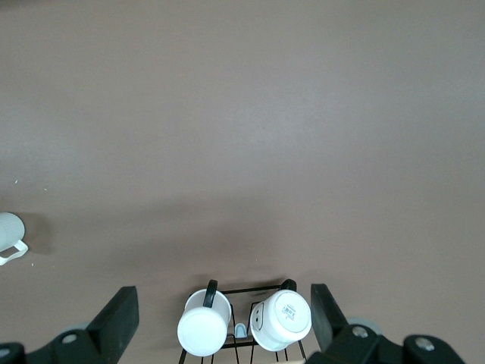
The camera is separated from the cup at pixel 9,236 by 59.1cm.
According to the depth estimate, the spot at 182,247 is 64.3cm from the camera.
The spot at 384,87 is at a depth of 61.1cm.
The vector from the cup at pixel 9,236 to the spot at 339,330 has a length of 70.5cm.
